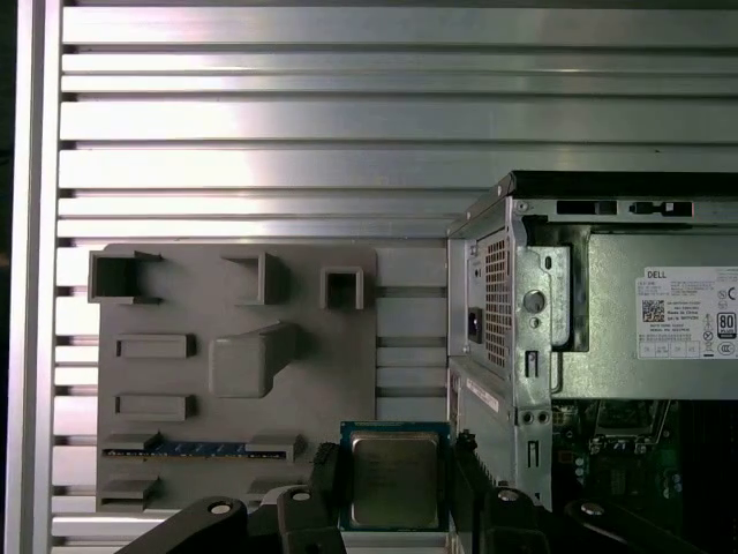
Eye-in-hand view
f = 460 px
Query: Now determine: the memory stick at (x=197, y=448) or the cpu at (x=394, y=468), which is farther from the camera?
Result: memory stick
Query: Taking 20 centimeters as the threshold, is the grey tray at (x=174, y=374) beyond it from the camera? Yes or no?
Result: Yes
Query: how much further back is the point at (x=19, y=23) compared to the point at (x=667, y=375)
Answer in centimeters. Digits only.
Result: 16.9
Query: camera to the point at (x=511, y=419) distance pls
Answer in centimeters. Digits only.
Result: 19.6
Query: Distance between the memory stick at (x=197, y=448) and the point at (x=645, y=143) please
Answer in centimeters. Digits only.
Result: 43.1
Query: What's the distance between the cpu at (x=394, y=468) and the grey tray at (x=174, y=374)? Answer in centimeters. Digits only.
Result: 26.2
Query: What's the depth to the point at (x=566, y=354)? Answer in centimeters. Digits only.
Result: 20.7
